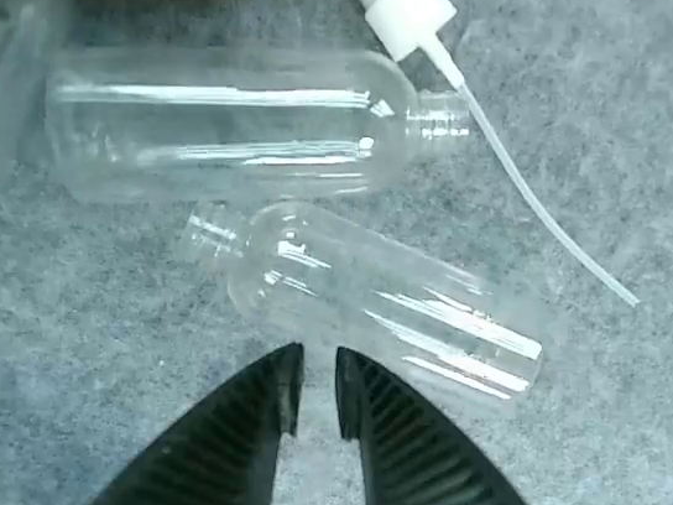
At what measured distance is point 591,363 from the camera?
20.6 centimetres

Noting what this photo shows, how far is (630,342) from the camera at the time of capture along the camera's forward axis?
0.205 m

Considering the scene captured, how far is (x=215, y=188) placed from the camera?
0.187 meters

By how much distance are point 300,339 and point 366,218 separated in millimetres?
49

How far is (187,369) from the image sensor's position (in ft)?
0.652

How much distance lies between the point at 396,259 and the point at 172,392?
9.2cm

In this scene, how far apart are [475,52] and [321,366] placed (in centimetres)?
12.0

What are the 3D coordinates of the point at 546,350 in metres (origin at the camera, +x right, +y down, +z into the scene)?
(0.078, 0.037, 0.204)

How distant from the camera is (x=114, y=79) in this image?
0.589ft

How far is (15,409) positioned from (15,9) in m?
0.131

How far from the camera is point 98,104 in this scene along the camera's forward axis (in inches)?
7.11

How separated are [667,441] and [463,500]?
17.5cm

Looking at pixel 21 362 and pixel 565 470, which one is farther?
pixel 565 470

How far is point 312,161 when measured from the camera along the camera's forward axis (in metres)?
0.186

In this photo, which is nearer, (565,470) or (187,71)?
(187,71)

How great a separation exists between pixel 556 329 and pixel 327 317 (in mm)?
85

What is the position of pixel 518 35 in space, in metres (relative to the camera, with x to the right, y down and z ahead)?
(0.060, -0.071, 0.182)

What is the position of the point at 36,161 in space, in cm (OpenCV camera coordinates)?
(-9.5, -2.9, 18.3)

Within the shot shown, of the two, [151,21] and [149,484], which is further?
[151,21]

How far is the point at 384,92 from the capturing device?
183 mm

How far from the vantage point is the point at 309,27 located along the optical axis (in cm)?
17.9

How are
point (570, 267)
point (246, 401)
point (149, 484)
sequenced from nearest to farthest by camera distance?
1. point (149, 484)
2. point (246, 401)
3. point (570, 267)

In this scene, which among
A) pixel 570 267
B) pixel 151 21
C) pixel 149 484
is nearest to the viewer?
pixel 149 484
